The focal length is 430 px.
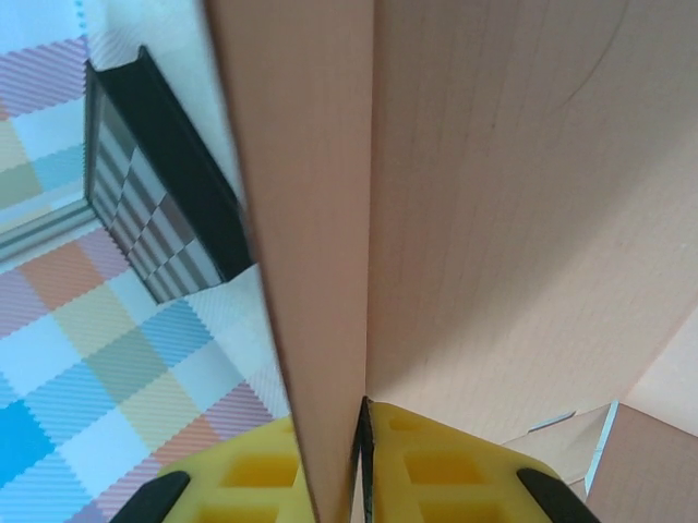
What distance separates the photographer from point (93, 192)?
1.743ft

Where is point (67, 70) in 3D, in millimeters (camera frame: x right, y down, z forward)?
(-288, -201, 442)

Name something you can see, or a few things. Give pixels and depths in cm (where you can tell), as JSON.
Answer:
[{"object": "checkerboard", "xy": [164, 229], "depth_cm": 37.8}, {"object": "card", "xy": [502, 207]}]

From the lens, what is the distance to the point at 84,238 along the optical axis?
69.4 centimetres

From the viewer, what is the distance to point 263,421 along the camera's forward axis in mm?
708

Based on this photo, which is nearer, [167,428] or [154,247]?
[154,247]

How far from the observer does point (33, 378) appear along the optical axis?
60.5 centimetres

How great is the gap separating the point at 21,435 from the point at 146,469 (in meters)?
0.171

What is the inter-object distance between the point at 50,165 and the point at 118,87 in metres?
0.343

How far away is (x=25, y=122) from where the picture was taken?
46.7 centimetres

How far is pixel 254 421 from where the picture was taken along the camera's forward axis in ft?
2.306

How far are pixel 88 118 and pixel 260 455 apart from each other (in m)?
0.387

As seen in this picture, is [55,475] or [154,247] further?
[55,475]

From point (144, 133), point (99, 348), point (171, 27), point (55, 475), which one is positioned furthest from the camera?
point (99, 348)

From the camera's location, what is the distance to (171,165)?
311mm

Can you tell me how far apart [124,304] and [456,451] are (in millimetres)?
720

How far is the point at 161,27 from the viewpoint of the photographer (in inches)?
11.00

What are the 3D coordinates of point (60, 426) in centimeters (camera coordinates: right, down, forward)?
(-40.0, 23.1, 59.9)
